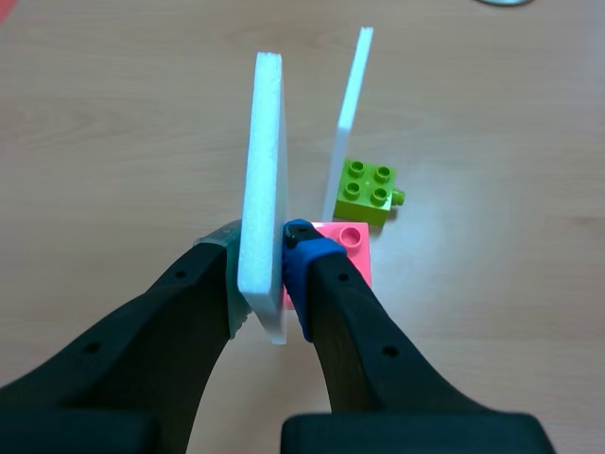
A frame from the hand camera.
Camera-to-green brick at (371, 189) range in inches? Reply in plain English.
The distance from the camera to the green brick at (371, 189) is 9.0 in.
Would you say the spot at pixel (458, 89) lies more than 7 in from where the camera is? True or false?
True
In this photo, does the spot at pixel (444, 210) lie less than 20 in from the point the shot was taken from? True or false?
True
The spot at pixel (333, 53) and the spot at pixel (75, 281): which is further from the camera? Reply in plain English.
Of the two, the spot at pixel (333, 53) and the spot at pixel (75, 281), the farther is the spot at pixel (333, 53).
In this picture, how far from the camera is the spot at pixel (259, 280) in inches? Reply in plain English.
By my estimate, the spot at pixel (259, 280) is 3.2 in from the camera.
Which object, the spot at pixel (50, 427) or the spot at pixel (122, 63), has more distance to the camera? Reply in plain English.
Between the spot at pixel (50, 427) and the spot at pixel (122, 63), the one lying at greater depth is the spot at pixel (122, 63).
